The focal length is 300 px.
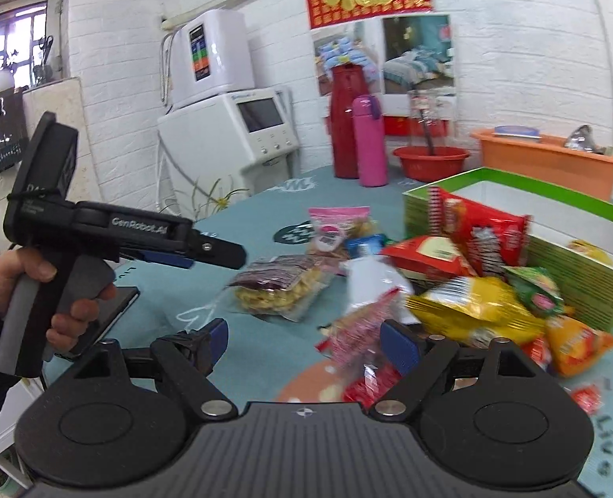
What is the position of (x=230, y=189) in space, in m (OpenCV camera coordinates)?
(-0.222, -0.174, 0.834)

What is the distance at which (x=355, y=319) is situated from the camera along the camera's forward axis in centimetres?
20.2

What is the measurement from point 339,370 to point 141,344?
200mm

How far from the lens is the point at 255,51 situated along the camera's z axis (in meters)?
0.831

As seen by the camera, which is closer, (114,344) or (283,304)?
(114,344)

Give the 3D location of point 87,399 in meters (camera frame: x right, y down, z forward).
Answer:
(-0.050, 0.034, 0.047)

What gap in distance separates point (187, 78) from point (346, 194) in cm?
64.9

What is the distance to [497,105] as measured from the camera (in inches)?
21.36

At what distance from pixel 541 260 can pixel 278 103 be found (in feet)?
2.801

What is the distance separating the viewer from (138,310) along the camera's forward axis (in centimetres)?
31.6

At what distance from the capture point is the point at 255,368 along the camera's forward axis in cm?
22.2

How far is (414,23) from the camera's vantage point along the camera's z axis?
0.535 m

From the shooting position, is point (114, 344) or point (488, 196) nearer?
point (114, 344)

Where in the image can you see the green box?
(574, 273)

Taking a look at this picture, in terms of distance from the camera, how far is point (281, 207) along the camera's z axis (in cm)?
57.7

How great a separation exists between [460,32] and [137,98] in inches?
42.61

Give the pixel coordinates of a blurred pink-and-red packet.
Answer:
(359, 329)

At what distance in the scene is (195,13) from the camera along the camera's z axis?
31.58 inches

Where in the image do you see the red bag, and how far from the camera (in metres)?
(487, 234), 0.215 metres

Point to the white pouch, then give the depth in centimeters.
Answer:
(370, 283), 24.7 centimeters

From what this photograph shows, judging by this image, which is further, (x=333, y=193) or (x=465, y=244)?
(x=333, y=193)

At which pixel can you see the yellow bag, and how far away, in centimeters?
[474, 305], 15.6 centimeters
